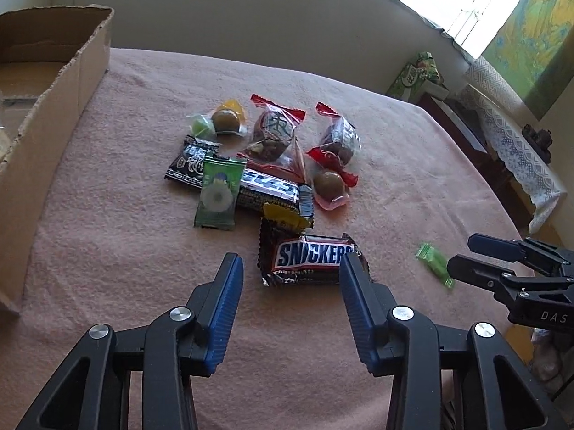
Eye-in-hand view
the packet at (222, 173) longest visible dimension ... 4.4 centimeters.
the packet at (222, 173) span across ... 2.2 centimeters.
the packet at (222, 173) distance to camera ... 16.5 centimeters.
